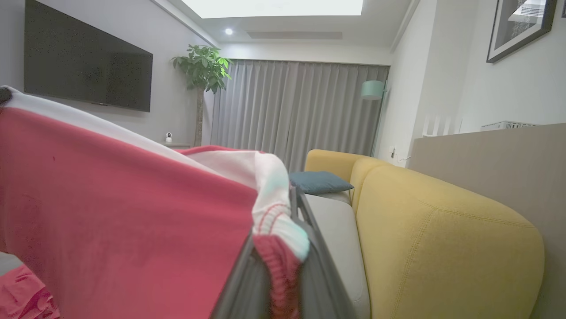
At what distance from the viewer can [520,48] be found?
1.00m

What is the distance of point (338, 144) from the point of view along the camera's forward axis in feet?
12.12

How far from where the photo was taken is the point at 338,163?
285.2 cm

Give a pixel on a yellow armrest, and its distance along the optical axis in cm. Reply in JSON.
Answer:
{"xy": [441, 230], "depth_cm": 48.2}

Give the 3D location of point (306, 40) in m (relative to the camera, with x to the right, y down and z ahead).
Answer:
(0.374, -2.246, 3.563)

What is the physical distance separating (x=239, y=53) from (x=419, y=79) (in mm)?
3220

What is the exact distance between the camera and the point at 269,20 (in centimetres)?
306.9

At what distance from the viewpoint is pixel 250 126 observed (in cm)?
403.3

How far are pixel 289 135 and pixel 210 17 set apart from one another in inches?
82.58

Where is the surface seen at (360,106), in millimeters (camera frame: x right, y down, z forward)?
(1253, -1141, 3530)

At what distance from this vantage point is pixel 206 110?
3.92m

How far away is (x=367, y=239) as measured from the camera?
91.6 cm

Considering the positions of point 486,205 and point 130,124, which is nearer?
point 486,205

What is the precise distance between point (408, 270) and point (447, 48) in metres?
1.78

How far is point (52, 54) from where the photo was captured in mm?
1723

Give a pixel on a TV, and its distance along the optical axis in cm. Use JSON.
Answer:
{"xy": [88, 75], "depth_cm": 200.9}

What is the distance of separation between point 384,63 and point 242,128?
2584 mm

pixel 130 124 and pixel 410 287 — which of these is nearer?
pixel 410 287

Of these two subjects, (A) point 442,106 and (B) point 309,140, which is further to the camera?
(B) point 309,140
